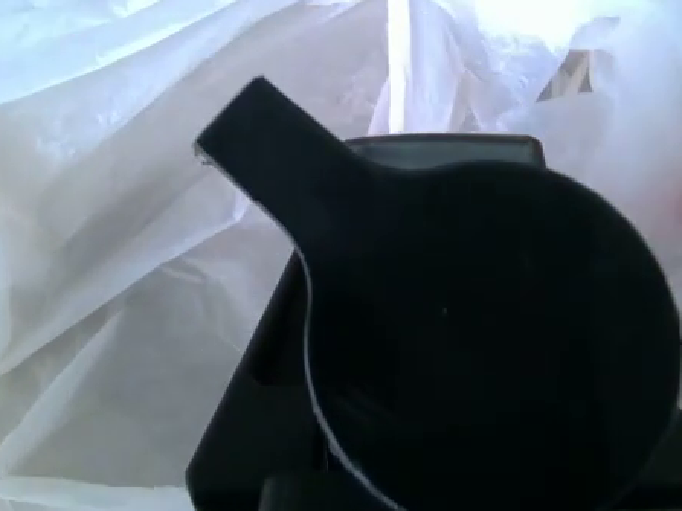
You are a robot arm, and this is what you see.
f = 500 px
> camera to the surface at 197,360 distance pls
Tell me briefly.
193 millimetres or so.
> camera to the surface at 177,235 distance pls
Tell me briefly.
206 millimetres or so.
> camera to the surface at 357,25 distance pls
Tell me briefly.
203 millimetres or so.
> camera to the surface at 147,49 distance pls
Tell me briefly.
183 millimetres or so.
